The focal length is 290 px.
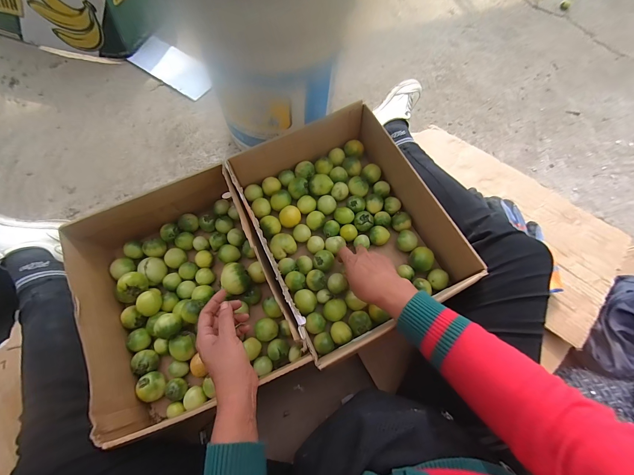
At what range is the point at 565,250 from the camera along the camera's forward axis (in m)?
0.556

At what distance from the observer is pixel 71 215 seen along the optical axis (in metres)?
0.644

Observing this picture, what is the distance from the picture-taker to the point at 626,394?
472 mm

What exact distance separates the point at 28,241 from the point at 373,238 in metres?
0.615

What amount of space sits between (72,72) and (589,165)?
1488mm

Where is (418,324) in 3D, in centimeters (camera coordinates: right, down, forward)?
(11.8, 10.2, 33.3)

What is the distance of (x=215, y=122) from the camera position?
783 millimetres

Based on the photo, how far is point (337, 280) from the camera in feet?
1.574

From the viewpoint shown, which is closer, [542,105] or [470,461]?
[470,461]

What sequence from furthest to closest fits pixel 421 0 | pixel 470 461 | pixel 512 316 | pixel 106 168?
pixel 421 0, pixel 106 168, pixel 512 316, pixel 470 461

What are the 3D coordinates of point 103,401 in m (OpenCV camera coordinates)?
(-0.269, 0.206, 0.361)

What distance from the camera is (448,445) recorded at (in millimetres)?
307

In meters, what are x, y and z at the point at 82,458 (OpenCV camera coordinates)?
(-0.261, 0.247, 0.320)

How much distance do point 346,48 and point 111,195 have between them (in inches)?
31.73

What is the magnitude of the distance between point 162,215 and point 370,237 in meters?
0.367

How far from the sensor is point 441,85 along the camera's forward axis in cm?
89.1

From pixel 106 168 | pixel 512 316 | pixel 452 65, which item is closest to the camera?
pixel 512 316

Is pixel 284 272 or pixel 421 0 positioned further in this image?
pixel 421 0

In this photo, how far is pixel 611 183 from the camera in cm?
75.2

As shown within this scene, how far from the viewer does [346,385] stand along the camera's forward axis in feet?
1.608

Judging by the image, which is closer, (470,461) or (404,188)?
(470,461)

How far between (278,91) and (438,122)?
1.604 ft

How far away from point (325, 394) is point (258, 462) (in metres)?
0.196
